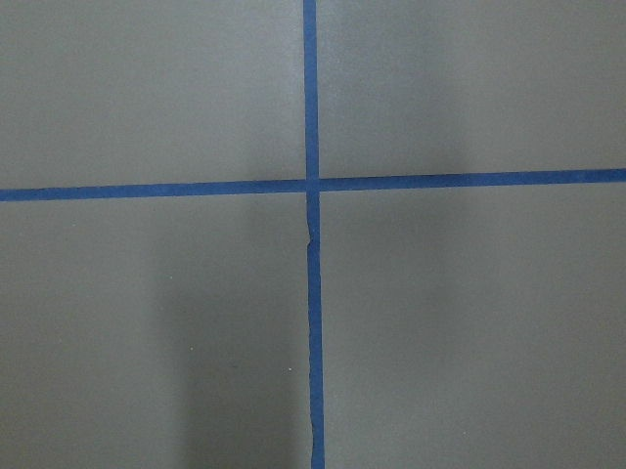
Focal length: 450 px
Please tell me the depth of the point at (497, 262) as seen from the camera. Measure in cm. Answer: 33.9 centimetres
How far does the point at (195, 277) lie from the point of view of this shot? Measure in cm. Answer: 35.4 centimetres
Distance from the point at (226, 428) to the point at (195, 277)? Measure in cm. Answer: 11.9 centimetres
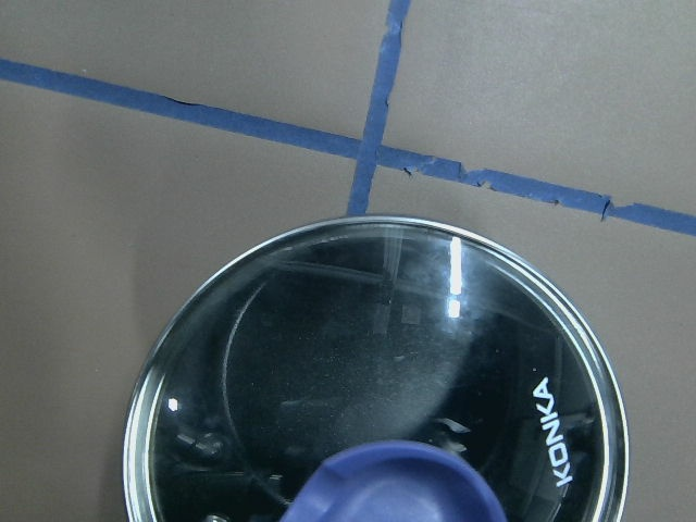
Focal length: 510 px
Please tell me the depth of the point at (223, 195) as seen from the camera. Measure in cm. Answer: 25.8 centimetres
How far does the point at (519, 158) lie from the point of view of this shot? Measure in cm. Answer: 25.9 centimetres
Distance from the point at (580, 84) to the point at (686, 397)? Measure in cm. Answer: 17.7 centimetres
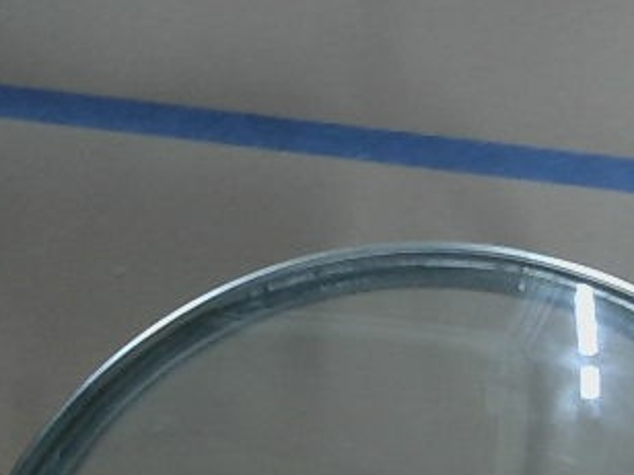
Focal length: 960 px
Please tell me the depth of the point at (126, 95) as seen from the camera. Measure in cm. Answer: 29.1 centimetres
How far does the point at (270, 293) lie from the point of view of this shot? Measure in cm. Answer: 20.9 centimetres
Distance from the point at (270, 130) to the point at (509, 229)? Measure in cm. Answer: 7.6 centimetres
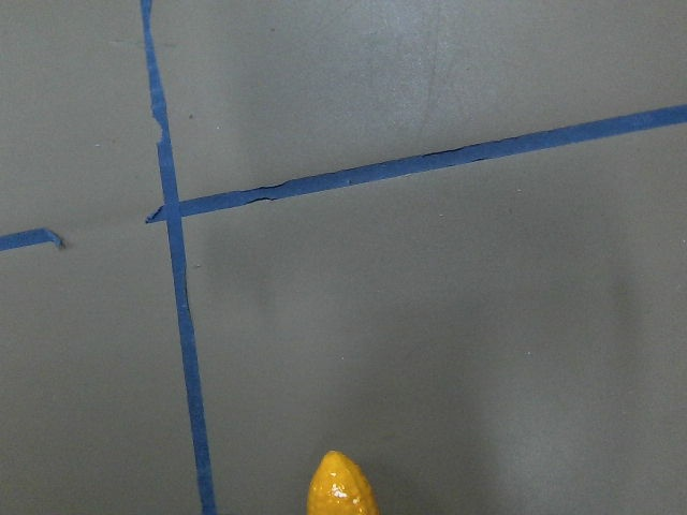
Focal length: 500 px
Please tell me the depth of the point at (508, 70) as seen from the camera. Measure in cm. Answer: 29.0 centimetres
How far does the point at (380, 461) lie from the point of view of this shot? Measure in cm. Answer: 29.1 centimetres
Distance from the point at (204, 458) to the point at (508, 70)? Measure in cm. Answer: 29.7 centimetres
